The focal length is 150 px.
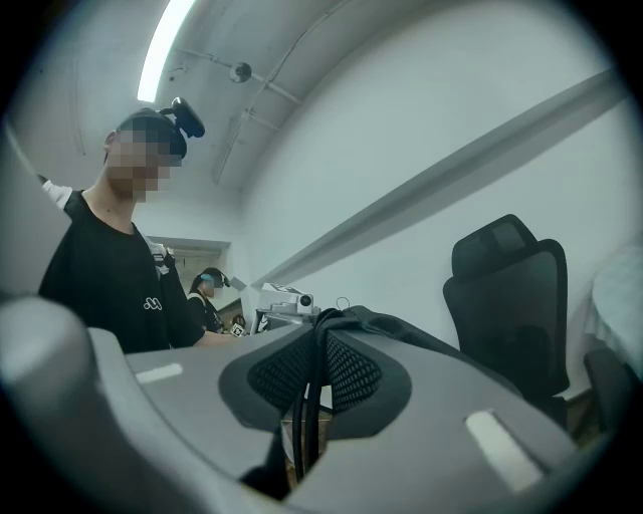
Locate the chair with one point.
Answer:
(511, 300)

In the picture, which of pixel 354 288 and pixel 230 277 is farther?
pixel 230 277

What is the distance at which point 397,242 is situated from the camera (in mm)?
788

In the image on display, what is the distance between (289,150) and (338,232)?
3.560 ft

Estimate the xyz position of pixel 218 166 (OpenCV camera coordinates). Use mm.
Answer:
(-1673, -1416, 1963)

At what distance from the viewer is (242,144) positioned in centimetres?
165.5

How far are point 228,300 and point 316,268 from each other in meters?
2.876

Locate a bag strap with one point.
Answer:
[312, 422]

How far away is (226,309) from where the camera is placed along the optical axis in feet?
10.656

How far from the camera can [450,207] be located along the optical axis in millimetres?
596

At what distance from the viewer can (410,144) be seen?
585 millimetres

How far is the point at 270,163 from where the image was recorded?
5.422 ft

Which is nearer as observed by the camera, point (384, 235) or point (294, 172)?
point (384, 235)

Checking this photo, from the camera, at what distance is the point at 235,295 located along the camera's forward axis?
8.931ft

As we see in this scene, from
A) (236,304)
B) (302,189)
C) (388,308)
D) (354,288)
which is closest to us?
(388,308)

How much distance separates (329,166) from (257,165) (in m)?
1.571

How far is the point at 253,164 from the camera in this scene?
2015mm

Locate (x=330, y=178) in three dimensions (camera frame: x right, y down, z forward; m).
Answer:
(0.051, -0.513, 0.963)

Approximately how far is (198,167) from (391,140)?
2810 millimetres
